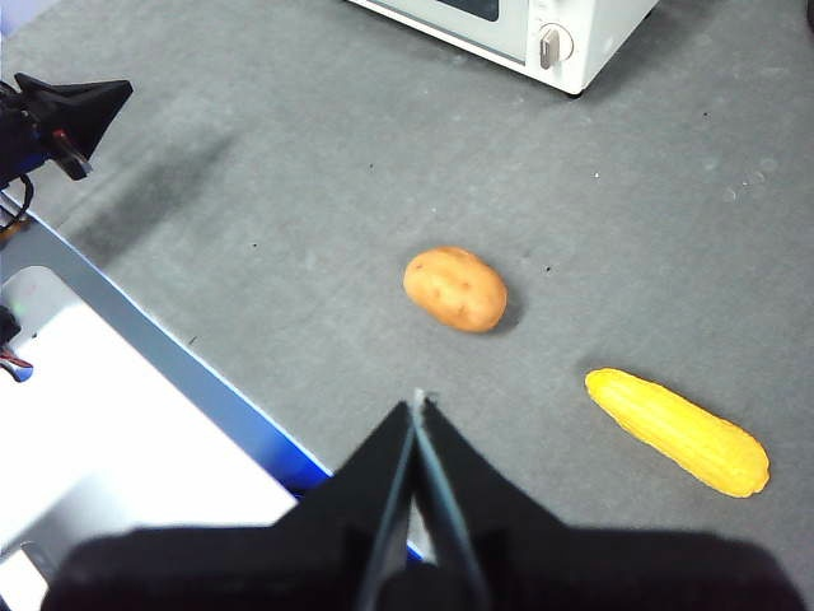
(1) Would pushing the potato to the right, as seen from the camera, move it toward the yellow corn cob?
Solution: yes
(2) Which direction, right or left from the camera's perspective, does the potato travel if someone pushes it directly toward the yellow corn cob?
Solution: right
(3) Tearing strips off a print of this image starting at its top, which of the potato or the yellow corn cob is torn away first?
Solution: the potato
